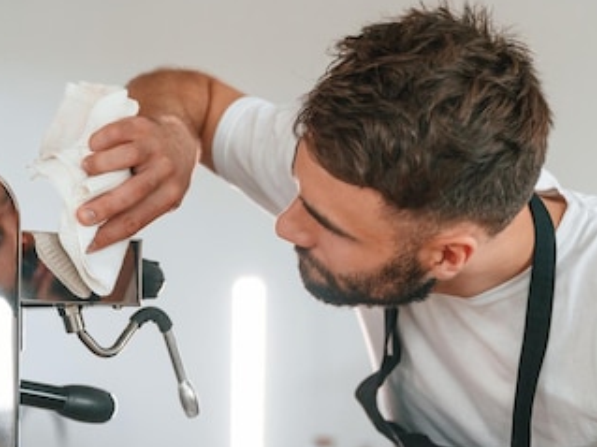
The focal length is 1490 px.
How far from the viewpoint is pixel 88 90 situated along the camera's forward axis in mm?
1424

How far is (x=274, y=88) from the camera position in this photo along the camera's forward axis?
350cm

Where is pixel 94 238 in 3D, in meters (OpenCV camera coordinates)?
(-0.18, 0.01, 1.30)

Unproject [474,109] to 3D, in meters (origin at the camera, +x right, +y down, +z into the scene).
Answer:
(0.18, -0.11, 1.49)

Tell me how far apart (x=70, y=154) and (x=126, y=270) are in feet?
0.40

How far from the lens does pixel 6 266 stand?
3.84ft

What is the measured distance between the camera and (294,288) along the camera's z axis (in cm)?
346

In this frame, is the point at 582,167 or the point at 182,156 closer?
the point at 182,156

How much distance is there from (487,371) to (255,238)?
1.94 meters

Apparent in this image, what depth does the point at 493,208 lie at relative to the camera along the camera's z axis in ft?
5.00

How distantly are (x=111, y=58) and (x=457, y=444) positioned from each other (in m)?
2.34

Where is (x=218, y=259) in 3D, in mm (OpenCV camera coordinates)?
(-194, 86, 3602)

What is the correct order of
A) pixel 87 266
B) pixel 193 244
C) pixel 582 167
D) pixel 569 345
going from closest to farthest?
1. pixel 87 266
2. pixel 569 345
3. pixel 582 167
4. pixel 193 244

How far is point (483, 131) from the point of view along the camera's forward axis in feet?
4.91

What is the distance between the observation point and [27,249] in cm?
125

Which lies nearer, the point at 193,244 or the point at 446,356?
the point at 446,356

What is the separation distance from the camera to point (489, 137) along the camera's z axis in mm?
1499

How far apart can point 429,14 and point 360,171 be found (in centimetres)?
19

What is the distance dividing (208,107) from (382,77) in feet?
1.48

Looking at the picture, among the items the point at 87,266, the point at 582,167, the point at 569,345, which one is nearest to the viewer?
the point at 87,266

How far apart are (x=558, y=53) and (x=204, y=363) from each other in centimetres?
117

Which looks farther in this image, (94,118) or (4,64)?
(4,64)

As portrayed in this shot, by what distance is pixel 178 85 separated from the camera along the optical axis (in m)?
1.87
